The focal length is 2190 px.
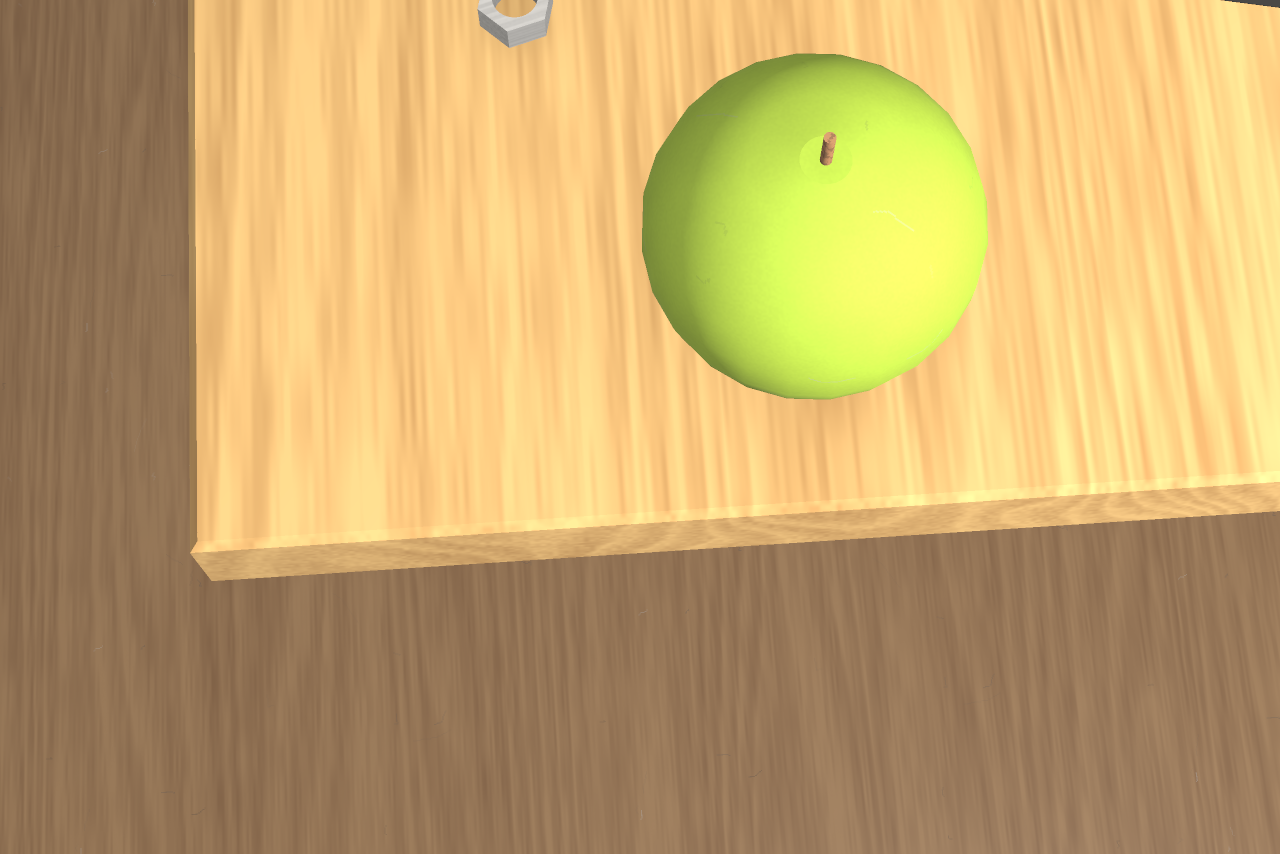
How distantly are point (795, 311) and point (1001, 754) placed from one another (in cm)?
86.6

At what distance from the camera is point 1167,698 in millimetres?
1269

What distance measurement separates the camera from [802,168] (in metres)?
0.436

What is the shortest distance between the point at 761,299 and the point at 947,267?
39 millimetres

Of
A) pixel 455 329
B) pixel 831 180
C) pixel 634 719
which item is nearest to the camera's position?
pixel 831 180

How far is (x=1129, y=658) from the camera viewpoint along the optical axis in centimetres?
127.6

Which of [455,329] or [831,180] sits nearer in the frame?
[831,180]

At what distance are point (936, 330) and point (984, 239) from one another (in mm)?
22

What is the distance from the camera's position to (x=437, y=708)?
126.8 centimetres

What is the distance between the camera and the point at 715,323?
1.469 feet

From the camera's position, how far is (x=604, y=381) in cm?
49.4

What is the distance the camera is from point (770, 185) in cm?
43.6

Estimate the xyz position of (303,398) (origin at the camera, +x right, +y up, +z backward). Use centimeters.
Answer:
(-7.6, 0.6, -49.3)

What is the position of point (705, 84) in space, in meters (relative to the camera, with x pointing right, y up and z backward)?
(0.015, 0.081, -0.517)

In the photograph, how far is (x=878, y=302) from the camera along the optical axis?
439mm

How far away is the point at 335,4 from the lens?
523 mm

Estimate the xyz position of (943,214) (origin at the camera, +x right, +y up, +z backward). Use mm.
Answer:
(61, 43, -442)

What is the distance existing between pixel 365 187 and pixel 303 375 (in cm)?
4.8

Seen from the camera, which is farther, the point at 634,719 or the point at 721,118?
the point at 634,719

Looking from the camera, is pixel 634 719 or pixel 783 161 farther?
pixel 634 719

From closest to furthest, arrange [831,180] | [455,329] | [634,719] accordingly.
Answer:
[831,180], [455,329], [634,719]

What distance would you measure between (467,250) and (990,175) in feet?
0.402

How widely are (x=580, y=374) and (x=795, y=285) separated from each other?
0.247 feet
